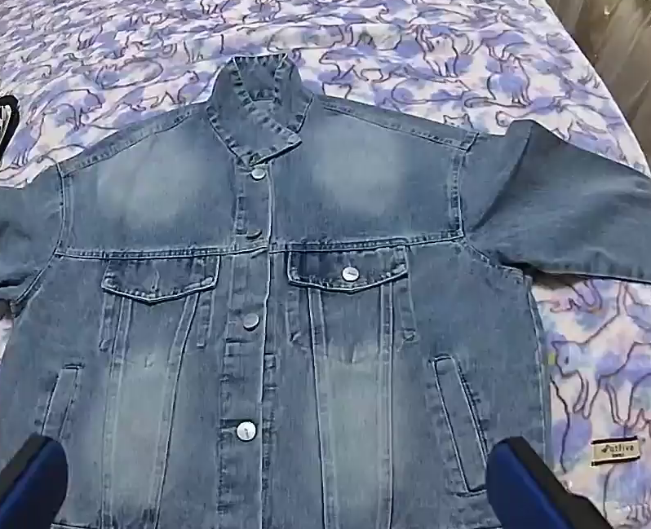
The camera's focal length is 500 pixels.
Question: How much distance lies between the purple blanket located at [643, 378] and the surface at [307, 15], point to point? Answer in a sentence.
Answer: They're about 76.3 centimetres apart.

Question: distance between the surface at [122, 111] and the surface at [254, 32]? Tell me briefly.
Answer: Roughly 26.6 centimetres.

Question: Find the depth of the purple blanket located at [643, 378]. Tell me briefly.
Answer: Close to 43.7 centimetres.

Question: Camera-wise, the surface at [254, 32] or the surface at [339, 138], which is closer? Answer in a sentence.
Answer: The surface at [339, 138] is closer.

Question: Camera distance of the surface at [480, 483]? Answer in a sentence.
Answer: It's roughly 39.7 centimetres from the lens.

